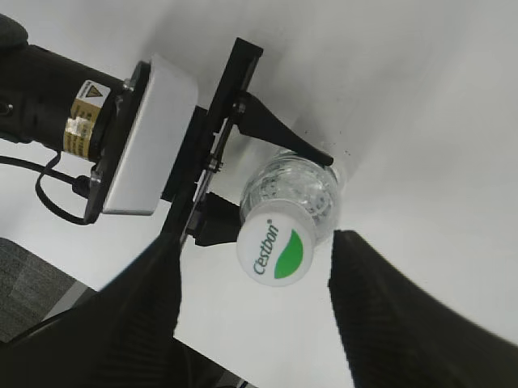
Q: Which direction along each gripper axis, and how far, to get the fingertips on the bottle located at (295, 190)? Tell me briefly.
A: Move 2.3 cm right, 2.3 cm down and 9.7 cm forward.
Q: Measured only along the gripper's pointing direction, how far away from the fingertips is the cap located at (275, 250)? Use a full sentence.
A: Counting only the direction the gripper points, the cap located at (275, 250) is ahead of the jaw tips by 3.3 cm.
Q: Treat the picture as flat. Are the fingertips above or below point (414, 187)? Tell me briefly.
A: In the picture, the fingertips are below point (414, 187).
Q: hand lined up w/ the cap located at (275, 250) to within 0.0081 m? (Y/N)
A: N
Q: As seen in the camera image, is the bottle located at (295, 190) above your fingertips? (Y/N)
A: Y.
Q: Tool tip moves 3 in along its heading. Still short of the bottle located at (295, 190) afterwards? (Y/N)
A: Y
